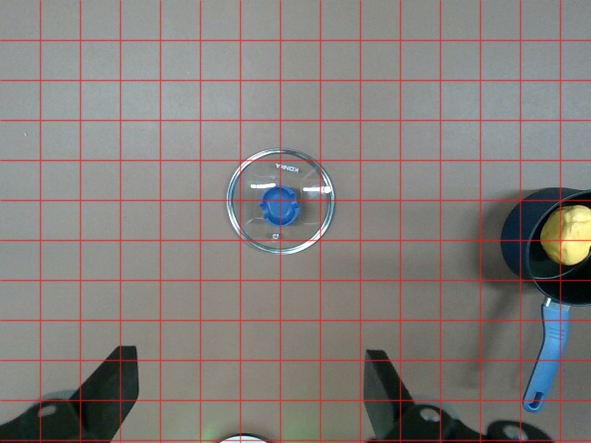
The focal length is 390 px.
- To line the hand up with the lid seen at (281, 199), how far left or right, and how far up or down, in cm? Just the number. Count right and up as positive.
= [1.7, 6.6]
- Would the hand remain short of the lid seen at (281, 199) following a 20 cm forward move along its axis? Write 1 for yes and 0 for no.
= 1
